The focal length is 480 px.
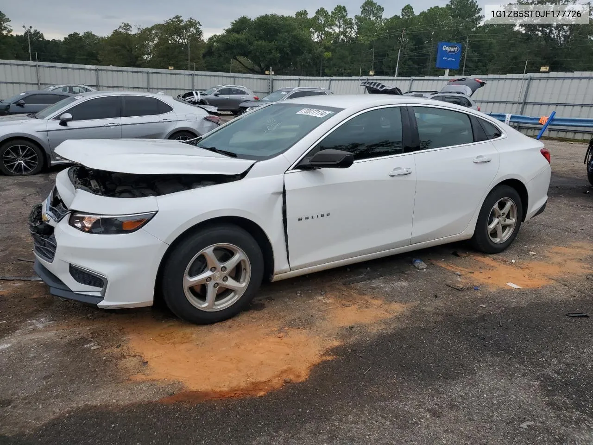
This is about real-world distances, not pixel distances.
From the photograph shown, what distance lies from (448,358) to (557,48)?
56.5 m

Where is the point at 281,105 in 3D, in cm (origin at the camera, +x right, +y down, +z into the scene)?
(-15, -113, 464)

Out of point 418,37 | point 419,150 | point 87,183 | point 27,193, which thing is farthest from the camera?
point 418,37

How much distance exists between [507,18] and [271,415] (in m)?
58.1

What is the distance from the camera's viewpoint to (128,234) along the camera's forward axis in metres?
3.07

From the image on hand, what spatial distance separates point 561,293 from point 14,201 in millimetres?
7160

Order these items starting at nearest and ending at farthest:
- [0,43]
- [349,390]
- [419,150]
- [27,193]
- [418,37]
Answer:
1. [349,390]
2. [419,150]
3. [27,193]
4. [0,43]
5. [418,37]

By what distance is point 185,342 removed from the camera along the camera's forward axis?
10.8 feet

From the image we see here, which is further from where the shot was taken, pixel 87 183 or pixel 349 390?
pixel 87 183

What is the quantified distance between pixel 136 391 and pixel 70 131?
7.28 m

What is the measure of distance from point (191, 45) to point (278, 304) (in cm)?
7365

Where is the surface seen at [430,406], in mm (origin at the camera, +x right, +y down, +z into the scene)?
(753, 1034, 2688)

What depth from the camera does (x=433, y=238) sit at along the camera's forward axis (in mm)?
4629

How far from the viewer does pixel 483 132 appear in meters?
4.94

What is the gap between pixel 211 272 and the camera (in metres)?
3.36

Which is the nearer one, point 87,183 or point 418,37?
point 87,183

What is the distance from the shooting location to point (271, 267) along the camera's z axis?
369cm

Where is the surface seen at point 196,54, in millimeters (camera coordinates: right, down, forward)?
(-14909, -24964, 70938)

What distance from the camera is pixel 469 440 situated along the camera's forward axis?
2438 millimetres

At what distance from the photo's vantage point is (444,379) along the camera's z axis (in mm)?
2945

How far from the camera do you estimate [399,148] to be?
4.27m

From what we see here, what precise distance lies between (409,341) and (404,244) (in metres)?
1.23

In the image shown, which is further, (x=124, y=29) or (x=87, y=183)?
(x=124, y=29)
